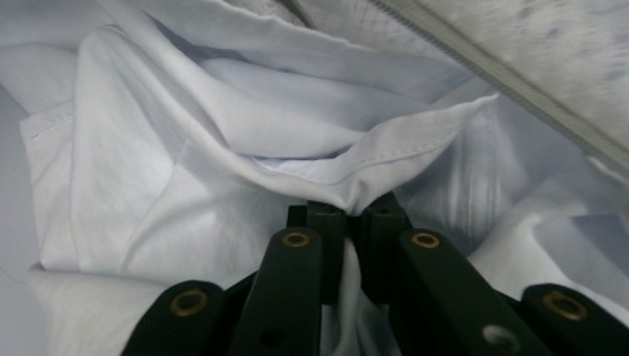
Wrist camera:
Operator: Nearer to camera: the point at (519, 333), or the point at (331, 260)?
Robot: point at (519, 333)
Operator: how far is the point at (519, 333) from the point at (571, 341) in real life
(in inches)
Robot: 0.4
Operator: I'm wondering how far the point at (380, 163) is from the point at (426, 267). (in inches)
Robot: 1.3
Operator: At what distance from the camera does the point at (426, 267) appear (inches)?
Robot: 2.5
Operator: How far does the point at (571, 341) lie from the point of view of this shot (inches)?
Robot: 1.9
